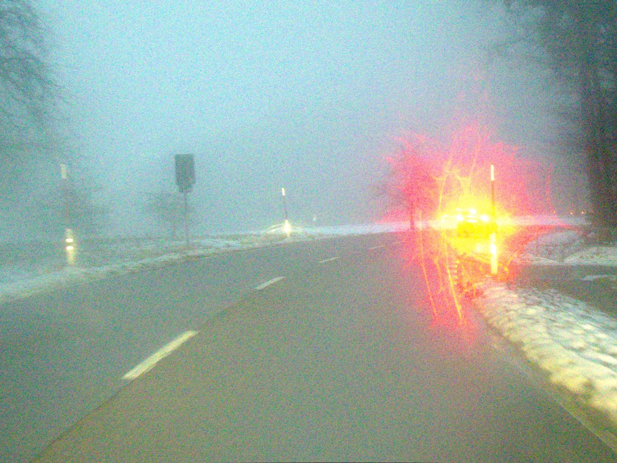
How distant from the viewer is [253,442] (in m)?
8.57

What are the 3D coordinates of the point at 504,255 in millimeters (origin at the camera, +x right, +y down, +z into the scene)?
(3851, 465, 25970)

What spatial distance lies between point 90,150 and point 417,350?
15.0m

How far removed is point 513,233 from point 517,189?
86cm

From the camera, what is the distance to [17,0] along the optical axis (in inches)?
1696

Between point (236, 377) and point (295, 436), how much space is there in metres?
2.87

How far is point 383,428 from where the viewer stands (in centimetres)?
915

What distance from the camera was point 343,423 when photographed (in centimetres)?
942

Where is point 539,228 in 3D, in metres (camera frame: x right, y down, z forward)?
(4.54, -0.06, 25.92)

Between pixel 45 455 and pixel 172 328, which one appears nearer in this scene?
pixel 45 455

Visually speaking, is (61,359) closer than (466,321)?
Yes

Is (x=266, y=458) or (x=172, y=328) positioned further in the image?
(x=172, y=328)

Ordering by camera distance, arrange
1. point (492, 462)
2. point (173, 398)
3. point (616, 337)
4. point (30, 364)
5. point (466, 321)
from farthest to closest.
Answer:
point (466, 321)
point (616, 337)
point (30, 364)
point (173, 398)
point (492, 462)

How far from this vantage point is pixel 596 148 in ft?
129

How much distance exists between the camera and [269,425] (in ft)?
30.3

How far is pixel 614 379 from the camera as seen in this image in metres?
10.8

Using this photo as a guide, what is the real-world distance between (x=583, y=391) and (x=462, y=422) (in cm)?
169

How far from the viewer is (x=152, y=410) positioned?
9.93m

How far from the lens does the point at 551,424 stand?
9.44 meters

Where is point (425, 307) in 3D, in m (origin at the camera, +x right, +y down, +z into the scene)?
(1.78, 1.15, 20.12)

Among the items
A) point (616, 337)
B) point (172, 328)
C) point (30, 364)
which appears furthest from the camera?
point (172, 328)

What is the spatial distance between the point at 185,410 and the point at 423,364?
3545mm

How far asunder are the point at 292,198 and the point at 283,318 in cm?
3705
